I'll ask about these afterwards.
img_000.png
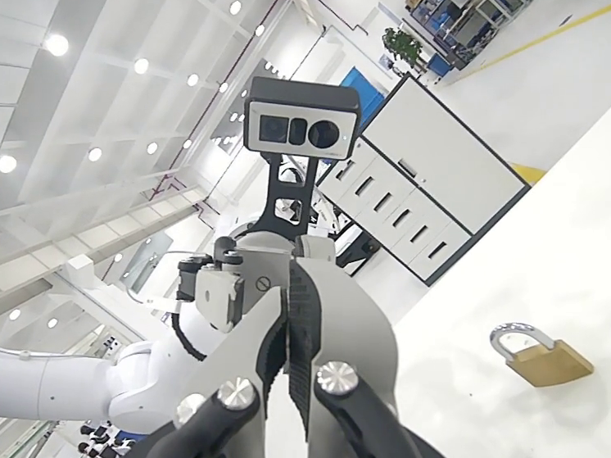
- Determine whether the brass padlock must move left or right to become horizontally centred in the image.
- Left.
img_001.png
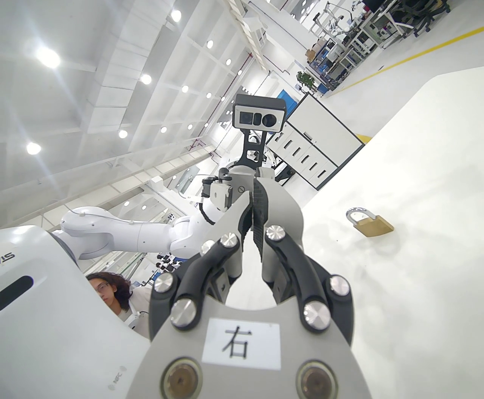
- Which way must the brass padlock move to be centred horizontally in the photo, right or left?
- Left.
